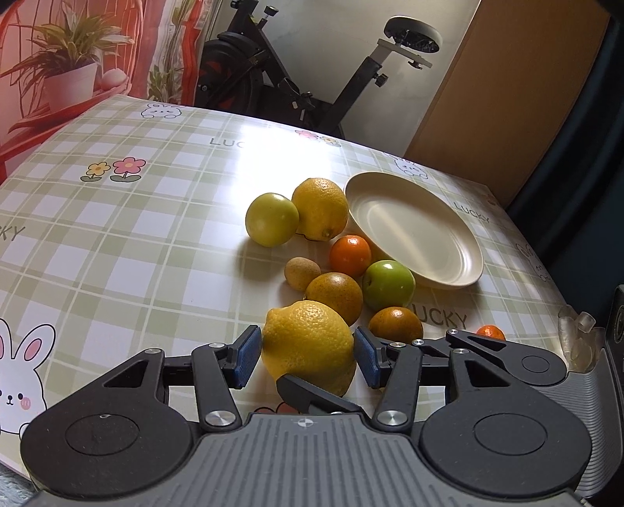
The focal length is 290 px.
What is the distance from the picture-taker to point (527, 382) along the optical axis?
0.108 metres

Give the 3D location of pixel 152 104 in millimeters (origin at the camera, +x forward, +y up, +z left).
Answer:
(419, 288, 278)

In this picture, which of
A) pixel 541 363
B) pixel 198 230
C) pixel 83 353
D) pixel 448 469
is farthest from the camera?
pixel 198 230

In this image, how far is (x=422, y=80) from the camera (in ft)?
3.591

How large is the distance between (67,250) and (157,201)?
0.104 meters

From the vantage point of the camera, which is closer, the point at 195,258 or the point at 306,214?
the point at 195,258

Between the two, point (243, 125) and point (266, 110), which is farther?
point (266, 110)

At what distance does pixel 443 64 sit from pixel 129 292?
1.362 m

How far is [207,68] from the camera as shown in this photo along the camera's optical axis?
40.03 inches

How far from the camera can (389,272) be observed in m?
0.229

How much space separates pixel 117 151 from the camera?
0.297 meters

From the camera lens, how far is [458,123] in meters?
0.576

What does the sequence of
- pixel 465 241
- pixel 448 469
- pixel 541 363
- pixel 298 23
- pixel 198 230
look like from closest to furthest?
pixel 448 469, pixel 541 363, pixel 198 230, pixel 465 241, pixel 298 23

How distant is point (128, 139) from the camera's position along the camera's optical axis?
0.322 metres

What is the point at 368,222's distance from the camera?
32.8 cm

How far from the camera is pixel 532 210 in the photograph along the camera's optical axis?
0.560 meters

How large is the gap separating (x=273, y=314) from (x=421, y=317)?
164 mm

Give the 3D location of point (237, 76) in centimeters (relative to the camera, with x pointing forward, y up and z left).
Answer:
(98.8, 76.1, 27.8)

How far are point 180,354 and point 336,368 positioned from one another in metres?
0.106

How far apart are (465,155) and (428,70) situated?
0.766 m

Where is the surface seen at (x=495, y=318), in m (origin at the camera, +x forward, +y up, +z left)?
(0.292, -0.065, -0.228)

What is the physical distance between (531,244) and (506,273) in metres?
0.322

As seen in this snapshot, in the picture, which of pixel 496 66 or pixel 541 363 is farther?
pixel 496 66
